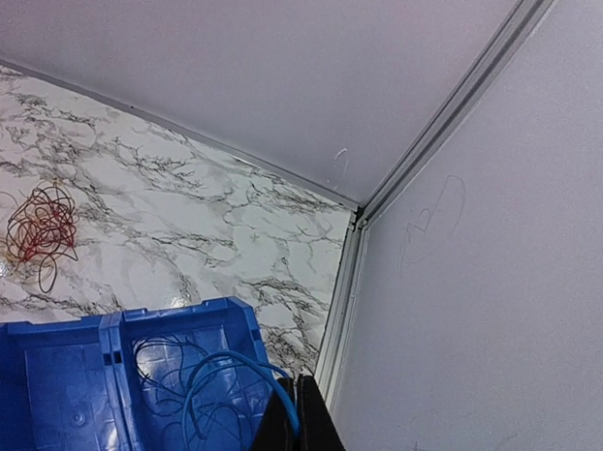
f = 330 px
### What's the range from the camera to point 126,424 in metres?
Somewhere near 0.23 metres.

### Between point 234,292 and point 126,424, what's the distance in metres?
Just about 0.25 metres.

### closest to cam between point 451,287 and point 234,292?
Point 451,287 is closest.

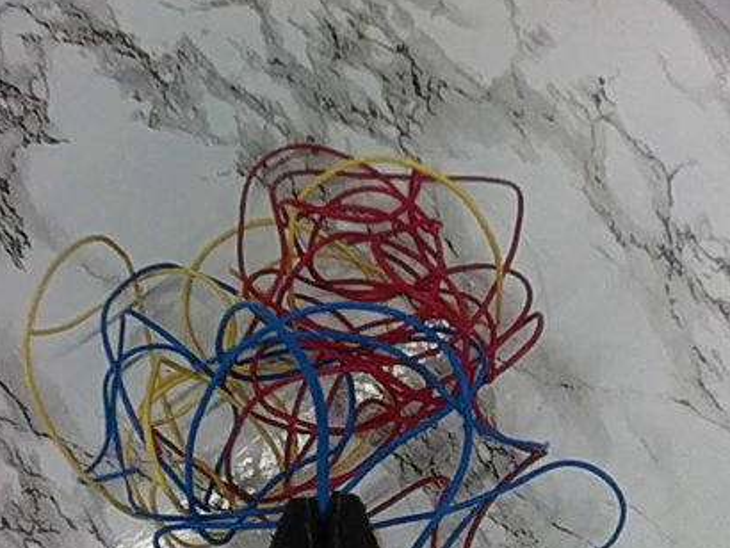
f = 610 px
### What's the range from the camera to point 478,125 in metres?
Somewhere near 0.25 metres.

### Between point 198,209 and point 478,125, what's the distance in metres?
Just about 0.12 metres.

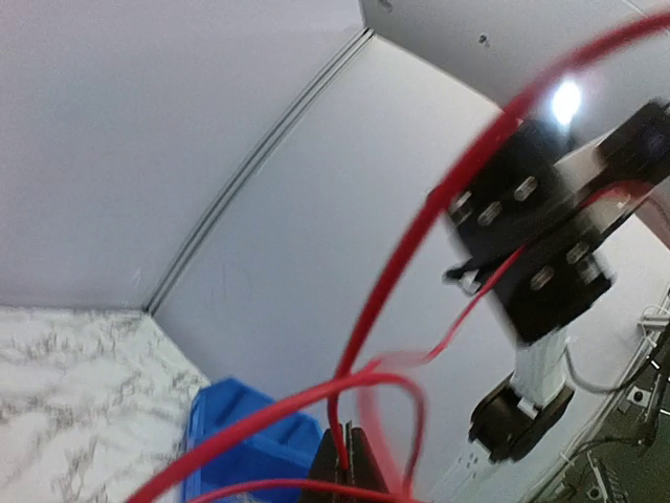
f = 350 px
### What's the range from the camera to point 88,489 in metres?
Somewhere near 0.28 metres.

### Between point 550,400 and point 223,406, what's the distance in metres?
Just about 0.54 metres.

